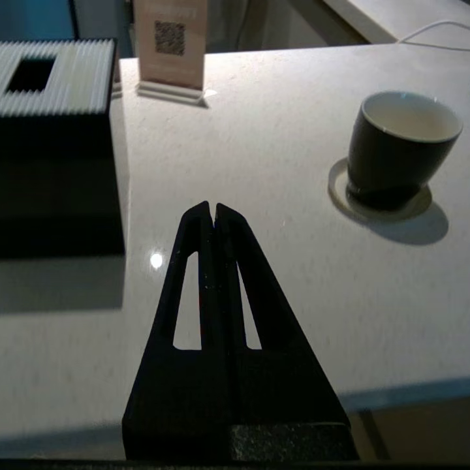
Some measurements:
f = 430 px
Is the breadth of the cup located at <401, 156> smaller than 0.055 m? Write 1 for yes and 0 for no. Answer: 0
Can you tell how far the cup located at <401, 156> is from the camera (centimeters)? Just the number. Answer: 38.7
